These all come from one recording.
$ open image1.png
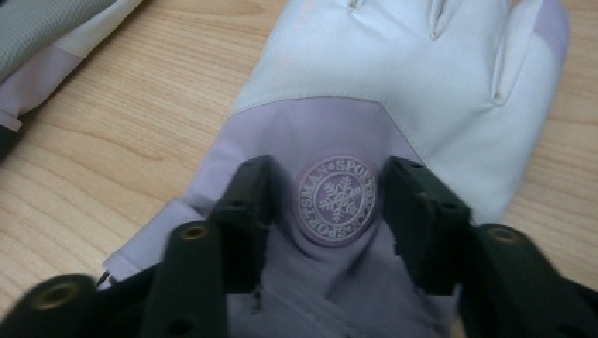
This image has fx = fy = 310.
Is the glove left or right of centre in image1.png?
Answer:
Right
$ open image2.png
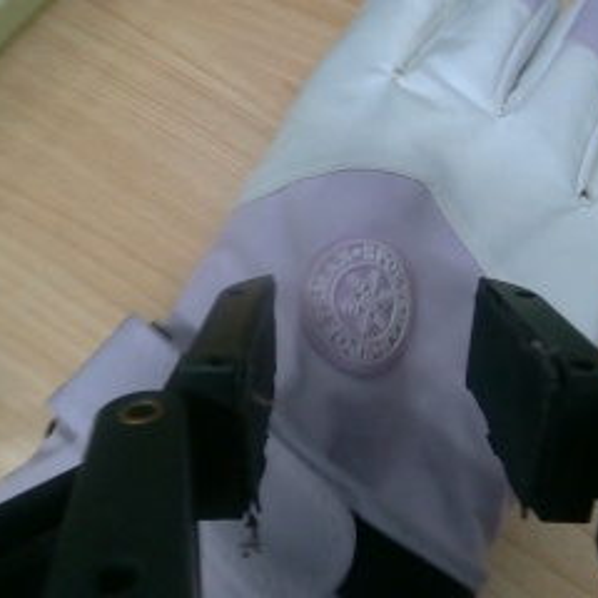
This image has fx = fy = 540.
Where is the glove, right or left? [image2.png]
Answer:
Right
